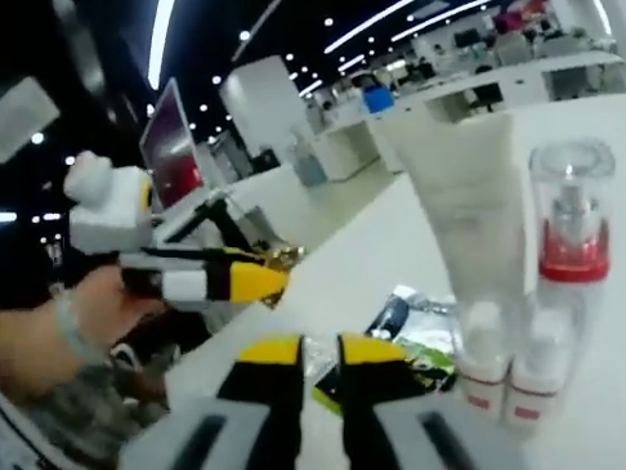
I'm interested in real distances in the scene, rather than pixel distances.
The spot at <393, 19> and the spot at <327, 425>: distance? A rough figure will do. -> 224in.
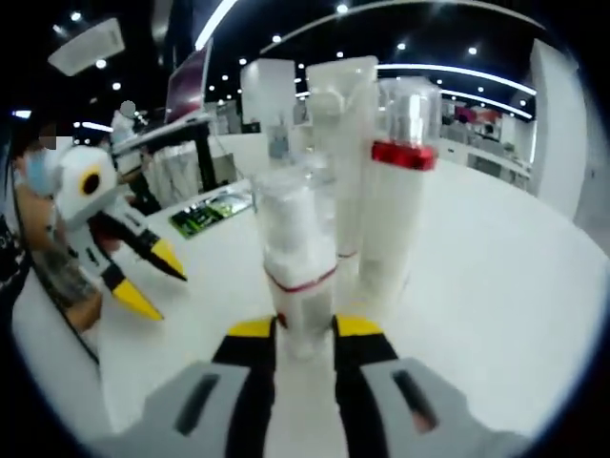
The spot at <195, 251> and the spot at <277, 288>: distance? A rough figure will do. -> 8in.
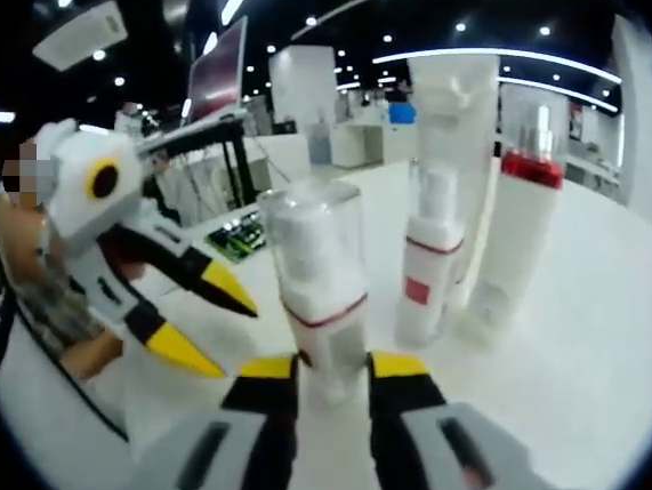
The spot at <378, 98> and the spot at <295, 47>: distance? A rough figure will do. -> 71in.
